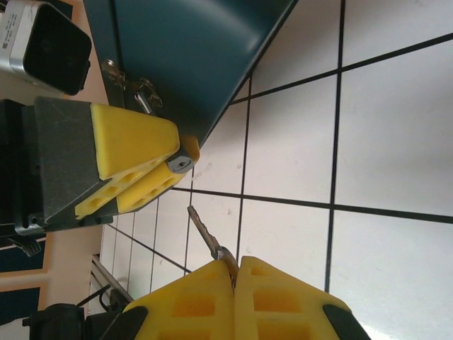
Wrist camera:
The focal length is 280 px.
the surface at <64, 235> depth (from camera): 691 millimeters
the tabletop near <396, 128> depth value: 170 millimeters
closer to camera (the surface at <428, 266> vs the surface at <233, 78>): the surface at <233, 78>
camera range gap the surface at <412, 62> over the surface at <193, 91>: 37 millimeters
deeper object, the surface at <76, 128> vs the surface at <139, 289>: the surface at <139, 289>
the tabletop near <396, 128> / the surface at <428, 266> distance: 81 millimeters
